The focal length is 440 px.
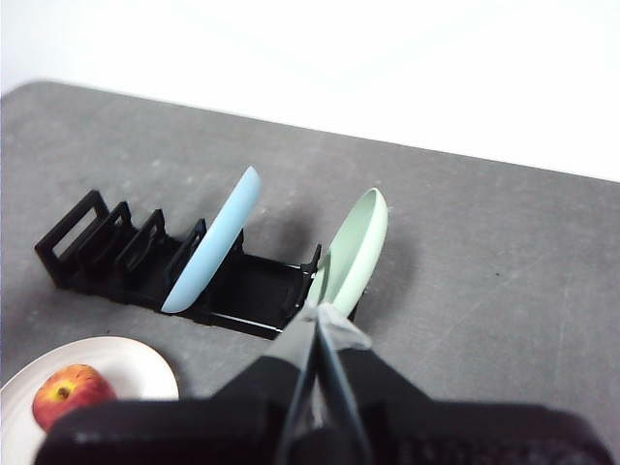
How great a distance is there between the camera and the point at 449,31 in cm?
70.2

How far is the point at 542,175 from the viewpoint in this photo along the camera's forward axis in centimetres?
78.9

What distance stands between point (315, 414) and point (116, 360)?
1.551 ft

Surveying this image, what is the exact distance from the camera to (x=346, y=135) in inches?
34.33

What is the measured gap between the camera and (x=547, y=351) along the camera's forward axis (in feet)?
1.76

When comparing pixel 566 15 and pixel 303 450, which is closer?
pixel 303 450

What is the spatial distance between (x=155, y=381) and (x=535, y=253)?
546 mm

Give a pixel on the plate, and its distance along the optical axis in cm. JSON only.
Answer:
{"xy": [135, 362], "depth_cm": 50.4}

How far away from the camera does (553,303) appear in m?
0.59

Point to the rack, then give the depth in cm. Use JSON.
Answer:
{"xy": [127, 258], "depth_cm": 54.4}

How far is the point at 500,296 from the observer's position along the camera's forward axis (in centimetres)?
59.4

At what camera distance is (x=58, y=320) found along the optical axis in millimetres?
551

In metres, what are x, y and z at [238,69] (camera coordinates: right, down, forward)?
(-0.152, -0.313, 0.845)

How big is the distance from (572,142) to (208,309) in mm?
672

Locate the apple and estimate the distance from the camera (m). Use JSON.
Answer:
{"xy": [69, 391], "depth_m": 0.422}

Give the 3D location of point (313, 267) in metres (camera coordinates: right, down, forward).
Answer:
(-0.006, 0.046, 0.549)

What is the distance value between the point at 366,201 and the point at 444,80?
366mm

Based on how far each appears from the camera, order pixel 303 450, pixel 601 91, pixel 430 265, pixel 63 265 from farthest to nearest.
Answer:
pixel 601 91, pixel 430 265, pixel 63 265, pixel 303 450

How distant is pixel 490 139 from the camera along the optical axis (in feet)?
2.63

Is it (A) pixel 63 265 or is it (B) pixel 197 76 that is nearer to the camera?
(A) pixel 63 265
